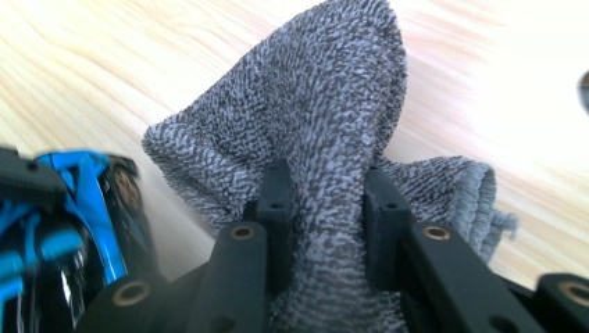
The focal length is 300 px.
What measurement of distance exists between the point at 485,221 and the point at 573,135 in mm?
84

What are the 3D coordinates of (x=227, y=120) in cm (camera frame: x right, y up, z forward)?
(-2.2, 1.5, 10.1)

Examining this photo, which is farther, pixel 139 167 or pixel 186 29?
pixel 186 29

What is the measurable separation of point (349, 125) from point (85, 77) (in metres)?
0.166

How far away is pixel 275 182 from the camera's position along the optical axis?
0.083 metres

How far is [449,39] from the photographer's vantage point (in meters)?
0.170

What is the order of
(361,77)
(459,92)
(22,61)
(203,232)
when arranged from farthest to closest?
(22,61) → (459,92) → (203,232) → (361,77)

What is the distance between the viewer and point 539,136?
0.470ft

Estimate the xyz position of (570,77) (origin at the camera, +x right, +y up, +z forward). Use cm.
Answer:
(14.4, 4.6, 15.6)

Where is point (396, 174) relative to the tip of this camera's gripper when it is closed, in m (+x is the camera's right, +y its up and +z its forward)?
(0.032, 0.003, 0.006)

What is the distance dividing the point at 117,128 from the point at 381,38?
0.136 meters

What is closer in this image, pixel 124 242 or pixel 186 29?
pixel 124 242

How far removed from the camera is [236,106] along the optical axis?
0.100 metres

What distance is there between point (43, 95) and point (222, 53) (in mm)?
102

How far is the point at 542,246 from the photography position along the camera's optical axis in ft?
0.404

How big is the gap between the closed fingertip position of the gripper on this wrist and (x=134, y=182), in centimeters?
8.3

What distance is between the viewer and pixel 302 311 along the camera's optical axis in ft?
0.241

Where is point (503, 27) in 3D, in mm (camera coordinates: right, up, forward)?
(120, 80, 172)

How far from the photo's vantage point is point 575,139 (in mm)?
142

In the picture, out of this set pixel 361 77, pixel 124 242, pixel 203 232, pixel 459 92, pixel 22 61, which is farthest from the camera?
pixel 22 61

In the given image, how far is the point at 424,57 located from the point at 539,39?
66mm

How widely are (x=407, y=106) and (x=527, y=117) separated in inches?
2.28

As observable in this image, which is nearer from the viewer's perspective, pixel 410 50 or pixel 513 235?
pixel 513 235

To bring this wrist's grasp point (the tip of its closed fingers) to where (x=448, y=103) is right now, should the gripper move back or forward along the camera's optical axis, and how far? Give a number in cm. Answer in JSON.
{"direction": "forward", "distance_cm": 4.0}

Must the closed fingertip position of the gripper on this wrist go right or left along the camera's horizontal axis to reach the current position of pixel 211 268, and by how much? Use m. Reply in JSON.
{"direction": "left", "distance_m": 0.024}

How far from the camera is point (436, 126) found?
0.148 m

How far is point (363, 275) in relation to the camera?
0.247 feet
